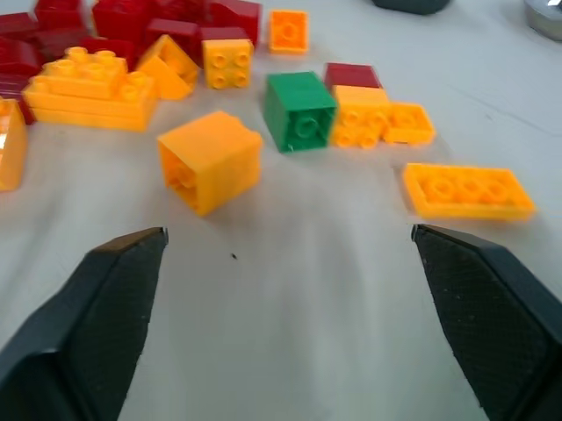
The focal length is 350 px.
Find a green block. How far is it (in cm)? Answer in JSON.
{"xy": [299, 105], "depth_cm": 19.1}
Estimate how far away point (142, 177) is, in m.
0.185
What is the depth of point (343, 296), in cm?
15.4
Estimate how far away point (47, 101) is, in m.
0.186
